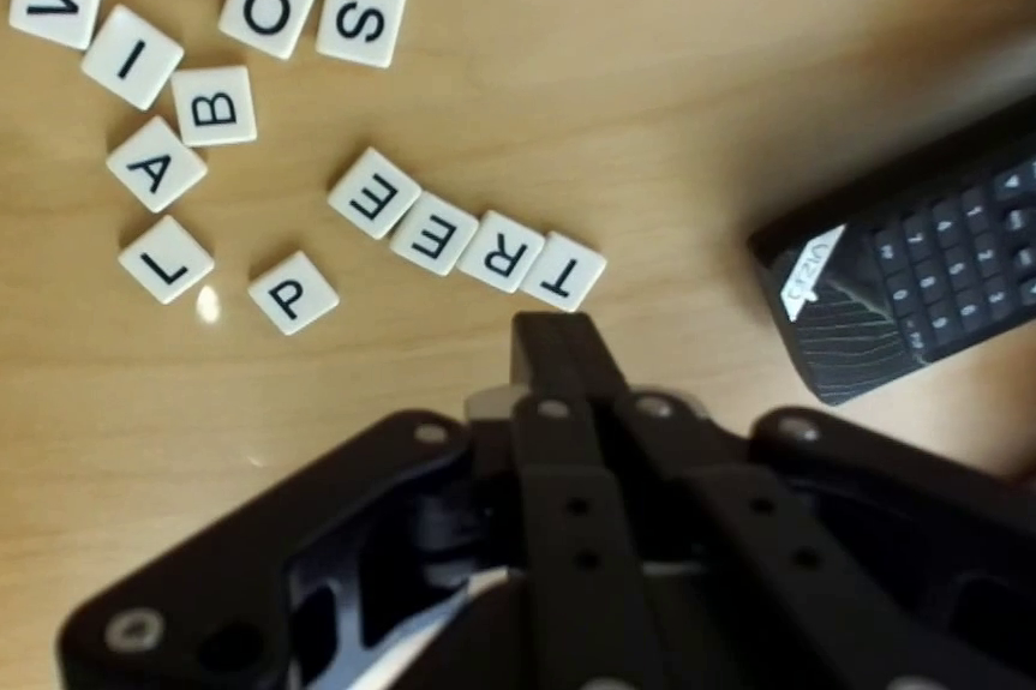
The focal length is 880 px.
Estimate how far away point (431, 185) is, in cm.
23.6
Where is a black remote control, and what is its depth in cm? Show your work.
Position in the image: (1004, 223)
Edges: (947, 138), (1032, 318)
Span in the image = √((1032 − 947)² + (318 − 138)²) = 199 px
True span ≈ 5.2 cm
Depth = focal length × true span ÷ span in the image = 880 × 5.2 ÷ 199 = 23.0 cm
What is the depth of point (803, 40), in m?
0.225
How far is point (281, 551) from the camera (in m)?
0.096
